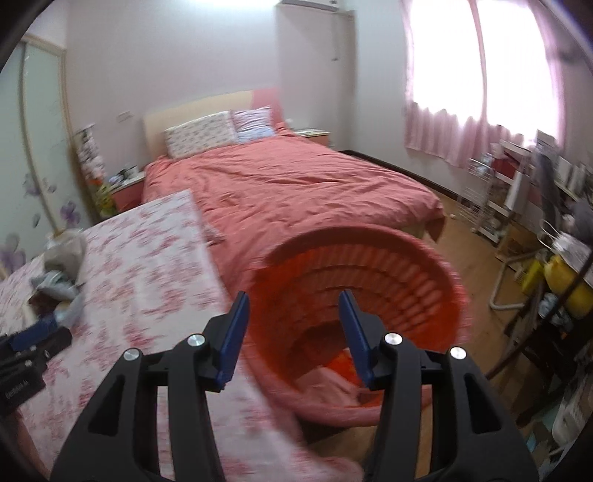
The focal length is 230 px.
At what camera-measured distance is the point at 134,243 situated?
0.334m

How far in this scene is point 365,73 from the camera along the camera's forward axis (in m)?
2.277

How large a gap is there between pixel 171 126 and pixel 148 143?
0.974ft

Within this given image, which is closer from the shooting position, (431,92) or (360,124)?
(431,92)

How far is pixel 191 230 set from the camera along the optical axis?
13.80 inches

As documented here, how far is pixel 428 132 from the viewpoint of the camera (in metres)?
1.918

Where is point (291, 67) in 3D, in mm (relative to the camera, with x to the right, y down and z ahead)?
(-41, -2106, 2150)

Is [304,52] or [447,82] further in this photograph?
[304,52]

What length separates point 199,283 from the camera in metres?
0.253

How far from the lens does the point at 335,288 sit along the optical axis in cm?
40.5

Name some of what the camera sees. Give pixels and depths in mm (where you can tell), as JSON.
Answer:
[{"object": "yellow bag", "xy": [567, 282]}, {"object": "salmon duvet", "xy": [289, 193], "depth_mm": 1039}]

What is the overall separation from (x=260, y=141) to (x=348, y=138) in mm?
1607

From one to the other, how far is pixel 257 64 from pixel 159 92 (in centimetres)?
112.9

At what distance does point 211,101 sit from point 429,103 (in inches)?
89.60

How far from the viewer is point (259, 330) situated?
0.267m

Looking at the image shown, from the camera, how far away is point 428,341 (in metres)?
0.247

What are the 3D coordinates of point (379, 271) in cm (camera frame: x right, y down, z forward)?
(14.1, 4.8, 36.0)

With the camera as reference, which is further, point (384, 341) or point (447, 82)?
point (447, 82)
